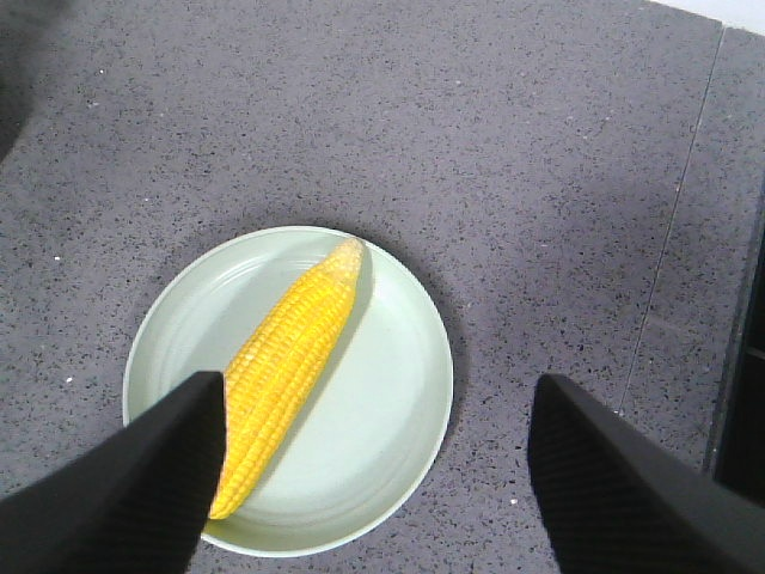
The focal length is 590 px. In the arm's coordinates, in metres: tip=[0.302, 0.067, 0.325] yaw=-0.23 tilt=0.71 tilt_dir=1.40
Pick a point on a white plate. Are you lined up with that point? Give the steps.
White plate: at (362, 443)
Spot straight below the gripper: (390, 459)
Gap right in the image ≈ -0.016 m
Gap up in the image ≈ 0.008 m
Image right, in the arm's axes = (cos(yaw), sin(yaw)) = (cos(-0.23), sin(-0.23)) = (0.974, -0.228)
Image up, in the arm's axes = (-sin(yaw), cos(yaw)) = (0.228, 0.974)
Move = gap right × image right + gap up × image up = -0.016 × (0.974, -0.228) + 0.008 × (0.228, 0.974) = (-0.014, 0.011) m
New position = tip + move = (0.302, 0.067) + (-0.014, 0.011) = (0.288, 0.078) m
Length of the move = √((-0.014)² + 0.011²) = 0.018 m
Lined up (within 0.02 m)? 0.018 < 0.02, so yes
